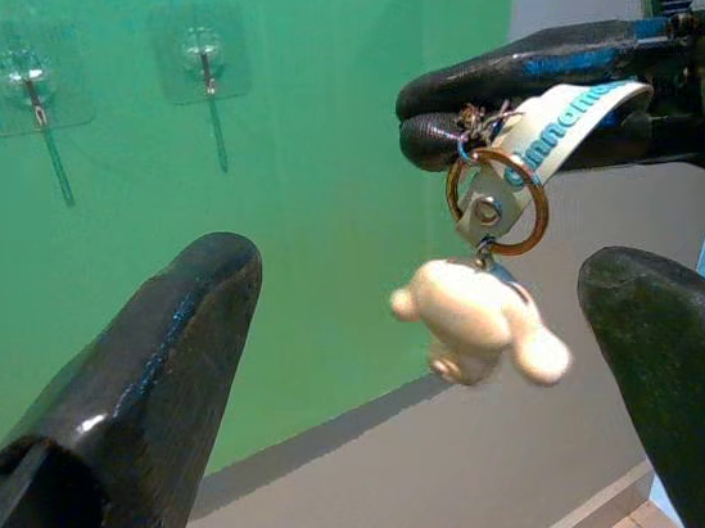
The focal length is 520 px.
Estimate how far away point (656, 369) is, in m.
0.08
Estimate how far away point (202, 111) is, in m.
0.33
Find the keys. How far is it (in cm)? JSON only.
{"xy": [487, 298], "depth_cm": 13.1}
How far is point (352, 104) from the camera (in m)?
0.38
